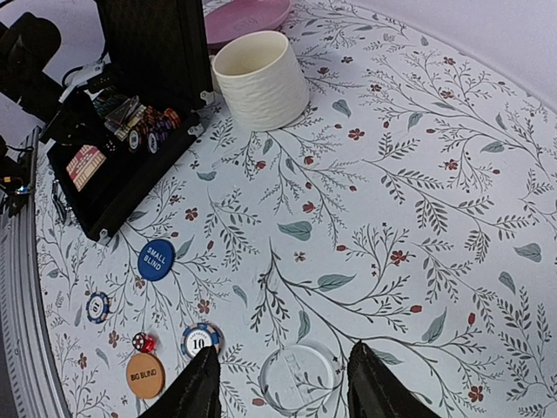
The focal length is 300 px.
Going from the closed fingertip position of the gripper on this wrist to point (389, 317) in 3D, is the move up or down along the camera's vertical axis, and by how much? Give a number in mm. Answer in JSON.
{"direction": "down", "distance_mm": 37}

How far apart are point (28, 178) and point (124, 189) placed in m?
0.40

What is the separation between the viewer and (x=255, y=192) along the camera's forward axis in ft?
1.01

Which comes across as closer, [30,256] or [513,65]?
[513,65]

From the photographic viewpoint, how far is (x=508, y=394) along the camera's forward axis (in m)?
0.16

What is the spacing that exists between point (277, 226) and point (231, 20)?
475mm

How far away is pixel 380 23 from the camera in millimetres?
404

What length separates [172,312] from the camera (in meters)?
0.27

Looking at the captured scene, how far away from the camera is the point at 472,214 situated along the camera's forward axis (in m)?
0.23

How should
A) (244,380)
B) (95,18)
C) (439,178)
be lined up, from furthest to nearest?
1. (95,18)
2. (439,178)
3. (244,380)

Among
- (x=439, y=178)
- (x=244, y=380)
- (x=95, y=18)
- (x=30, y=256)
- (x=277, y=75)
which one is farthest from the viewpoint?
(x=95, y=18)

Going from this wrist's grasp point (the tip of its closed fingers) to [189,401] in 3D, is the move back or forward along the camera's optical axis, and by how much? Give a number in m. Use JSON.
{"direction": "back", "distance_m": 0.032}

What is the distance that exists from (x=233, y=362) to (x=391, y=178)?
0.23m

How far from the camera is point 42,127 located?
2.050 feet

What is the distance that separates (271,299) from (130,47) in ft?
1.44

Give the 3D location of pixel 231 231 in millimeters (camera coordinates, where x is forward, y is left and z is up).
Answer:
(294, 49, -24)

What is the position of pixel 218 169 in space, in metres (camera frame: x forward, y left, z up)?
(0.337, 0.070, 0.044)

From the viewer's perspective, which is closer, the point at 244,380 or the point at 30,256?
the point at 244,380

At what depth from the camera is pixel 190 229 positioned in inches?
12.16

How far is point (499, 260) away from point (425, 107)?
0.19m

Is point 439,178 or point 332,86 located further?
point 332,86

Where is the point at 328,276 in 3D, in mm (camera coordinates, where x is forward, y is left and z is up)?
(248, -42, -60)

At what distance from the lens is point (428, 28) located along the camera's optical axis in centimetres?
37.4

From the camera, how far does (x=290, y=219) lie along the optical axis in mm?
283

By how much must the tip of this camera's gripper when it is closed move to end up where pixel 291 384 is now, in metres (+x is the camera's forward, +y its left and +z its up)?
(0.119, -0.009, -0.092)

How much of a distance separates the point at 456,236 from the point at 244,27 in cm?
49.9

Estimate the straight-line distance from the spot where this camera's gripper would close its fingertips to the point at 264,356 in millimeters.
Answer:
156
